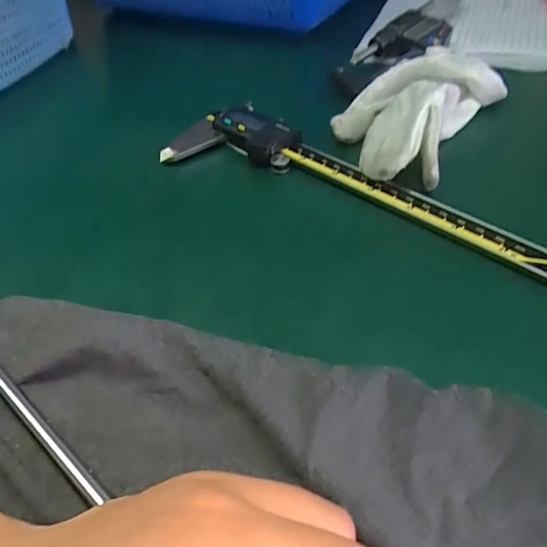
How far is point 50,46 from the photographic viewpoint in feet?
1.511

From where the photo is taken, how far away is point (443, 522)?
0.156 meters

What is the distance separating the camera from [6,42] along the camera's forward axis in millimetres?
386

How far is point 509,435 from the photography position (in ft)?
0.553

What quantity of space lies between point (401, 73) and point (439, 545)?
0.276 metres

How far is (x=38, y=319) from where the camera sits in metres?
0.226

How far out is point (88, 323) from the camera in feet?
0.710

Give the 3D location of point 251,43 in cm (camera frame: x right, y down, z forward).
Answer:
(-2.3, -23.5, 50.2)

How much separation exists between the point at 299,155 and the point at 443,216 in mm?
98

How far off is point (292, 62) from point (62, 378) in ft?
1.427

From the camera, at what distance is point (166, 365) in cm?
20.1

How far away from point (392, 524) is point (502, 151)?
0.280 m

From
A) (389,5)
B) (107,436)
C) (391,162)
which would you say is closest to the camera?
(107,436)

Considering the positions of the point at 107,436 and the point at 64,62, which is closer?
the point at 107,436

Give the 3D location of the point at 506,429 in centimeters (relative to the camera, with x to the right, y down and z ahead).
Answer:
(8.1, 5.4, 17.0)

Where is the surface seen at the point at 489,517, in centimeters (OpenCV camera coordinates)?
(6.9, 7.8, 15.6)

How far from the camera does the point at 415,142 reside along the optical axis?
271mm

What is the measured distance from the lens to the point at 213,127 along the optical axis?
0.334 meters

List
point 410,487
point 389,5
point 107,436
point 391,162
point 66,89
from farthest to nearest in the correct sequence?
1. point 66,89
2. point 389,5
3. point 391,162
4. point 107,436
5. point 410,487

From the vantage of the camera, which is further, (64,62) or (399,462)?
(64,62)

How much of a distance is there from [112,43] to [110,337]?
538mm

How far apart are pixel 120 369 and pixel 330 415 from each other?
0.292 feet
